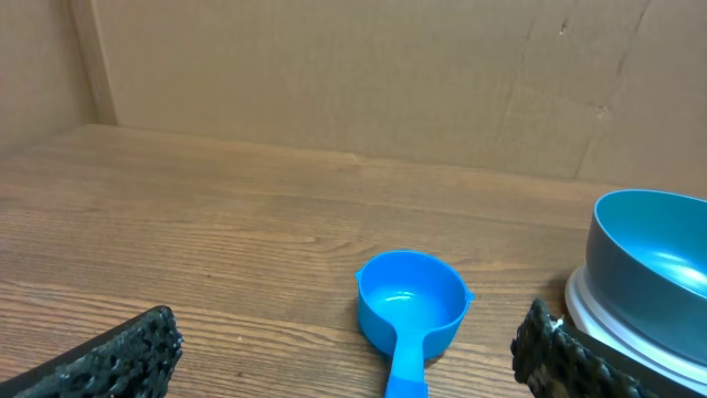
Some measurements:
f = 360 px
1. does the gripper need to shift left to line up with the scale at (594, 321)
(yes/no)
no
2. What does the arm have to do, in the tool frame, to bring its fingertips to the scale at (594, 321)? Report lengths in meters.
0.199 m to the right; 0.147 m down; 0.150 m forward
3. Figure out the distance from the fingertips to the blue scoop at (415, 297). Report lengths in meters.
0.240 m
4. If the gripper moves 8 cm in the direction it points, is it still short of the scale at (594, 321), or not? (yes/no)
yes
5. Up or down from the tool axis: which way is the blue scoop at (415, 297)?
down
